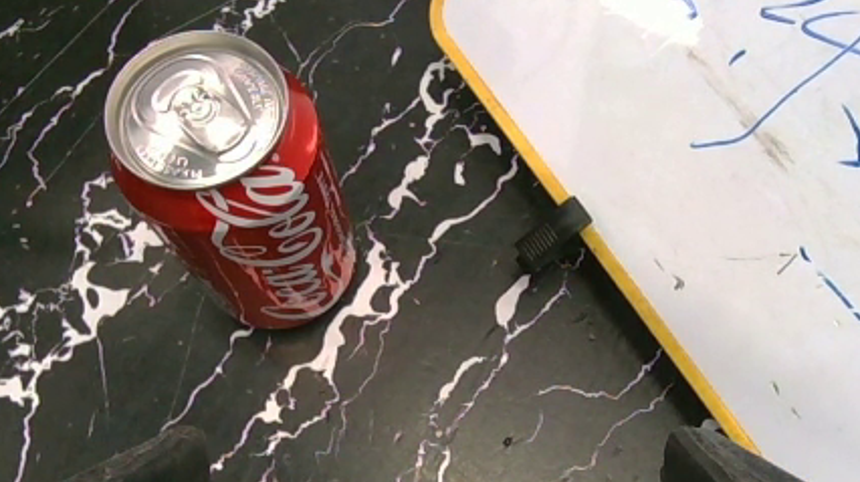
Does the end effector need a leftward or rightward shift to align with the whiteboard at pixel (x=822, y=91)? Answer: Right.
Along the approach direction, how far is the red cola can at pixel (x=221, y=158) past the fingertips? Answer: 10.7 centimetres.
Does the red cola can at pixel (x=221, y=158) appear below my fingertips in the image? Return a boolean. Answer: False.
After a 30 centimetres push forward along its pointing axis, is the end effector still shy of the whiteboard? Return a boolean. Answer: False
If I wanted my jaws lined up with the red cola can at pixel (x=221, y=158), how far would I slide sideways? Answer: 6.4 centimetres to the left.
